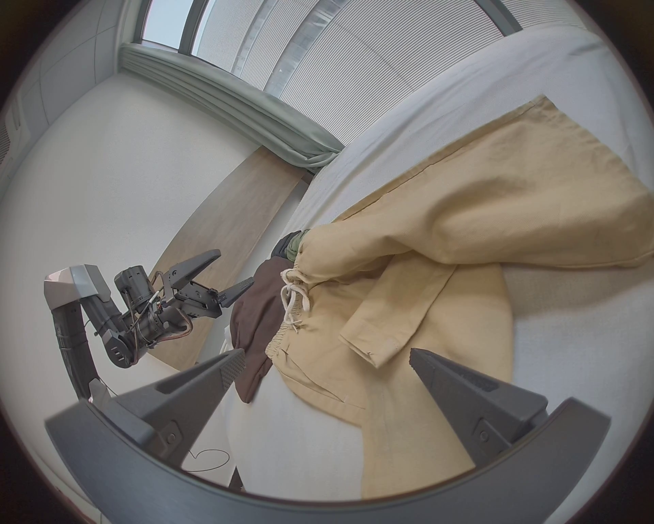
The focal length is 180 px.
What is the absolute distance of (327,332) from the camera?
216 mm

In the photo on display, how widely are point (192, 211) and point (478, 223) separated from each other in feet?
3.709

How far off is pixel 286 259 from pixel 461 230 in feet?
1.414

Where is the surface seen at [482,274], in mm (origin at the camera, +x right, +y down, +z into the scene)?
(107, 8, 96)

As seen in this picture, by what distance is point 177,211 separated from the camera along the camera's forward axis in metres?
0.763

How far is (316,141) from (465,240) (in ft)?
4.044

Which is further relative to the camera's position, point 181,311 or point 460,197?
point 181,311

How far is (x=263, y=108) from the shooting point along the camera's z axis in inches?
34.20

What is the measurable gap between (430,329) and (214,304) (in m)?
0.291

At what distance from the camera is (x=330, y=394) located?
0.157 metres

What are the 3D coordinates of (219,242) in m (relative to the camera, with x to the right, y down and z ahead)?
(-0.560, -0.106, 0.832)

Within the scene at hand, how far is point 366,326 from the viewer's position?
14.0 centimetres

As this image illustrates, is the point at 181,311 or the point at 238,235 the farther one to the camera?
the point at 238,235

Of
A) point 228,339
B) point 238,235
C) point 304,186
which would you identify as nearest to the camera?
point 228,339

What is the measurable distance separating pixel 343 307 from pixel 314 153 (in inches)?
46.91

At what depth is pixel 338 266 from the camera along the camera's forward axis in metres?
0.161

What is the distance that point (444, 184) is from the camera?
3.71 inches

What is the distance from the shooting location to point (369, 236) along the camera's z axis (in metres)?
0.124

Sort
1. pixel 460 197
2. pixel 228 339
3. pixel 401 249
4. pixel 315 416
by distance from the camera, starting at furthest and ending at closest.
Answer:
pixel 228 339 → pixel 315 416 → pixel 401 249 → pixel 460 197

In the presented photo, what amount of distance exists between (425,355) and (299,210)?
0.925 metres

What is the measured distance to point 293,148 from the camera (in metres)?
1.066

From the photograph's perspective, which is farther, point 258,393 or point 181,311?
point 258,393

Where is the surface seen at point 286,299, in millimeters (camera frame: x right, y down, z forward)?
(-72, 66, 309)
